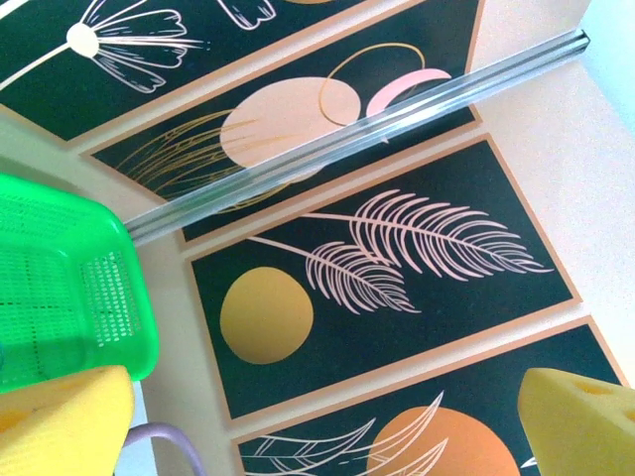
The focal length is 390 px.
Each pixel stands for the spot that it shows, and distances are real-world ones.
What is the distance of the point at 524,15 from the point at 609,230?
0.37 m

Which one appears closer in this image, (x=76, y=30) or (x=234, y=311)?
(x=76, y=30)

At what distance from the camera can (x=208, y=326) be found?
74.5 centimetres

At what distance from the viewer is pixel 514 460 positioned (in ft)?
1.92

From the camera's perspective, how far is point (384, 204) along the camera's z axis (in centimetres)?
72.3

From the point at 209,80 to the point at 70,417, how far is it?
0.53 m

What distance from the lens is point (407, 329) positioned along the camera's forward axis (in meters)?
0.67

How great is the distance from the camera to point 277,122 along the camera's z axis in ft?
2.17

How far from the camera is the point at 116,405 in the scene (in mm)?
88

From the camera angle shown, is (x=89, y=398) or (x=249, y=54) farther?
(x=249, y=54)

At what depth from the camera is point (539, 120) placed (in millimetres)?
696

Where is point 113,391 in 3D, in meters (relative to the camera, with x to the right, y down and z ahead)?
(-0.045, 0.034, 0.087)

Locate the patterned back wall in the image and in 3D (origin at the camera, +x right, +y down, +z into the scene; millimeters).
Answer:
[397,249], at (146, 16, 700)

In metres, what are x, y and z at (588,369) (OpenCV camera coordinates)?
(0.415, 0.196, 0.590)

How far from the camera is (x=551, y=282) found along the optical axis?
631 mm

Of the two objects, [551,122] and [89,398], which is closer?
[89,398]

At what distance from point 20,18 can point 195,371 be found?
58.1cm

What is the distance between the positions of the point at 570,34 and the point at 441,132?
0.914ft
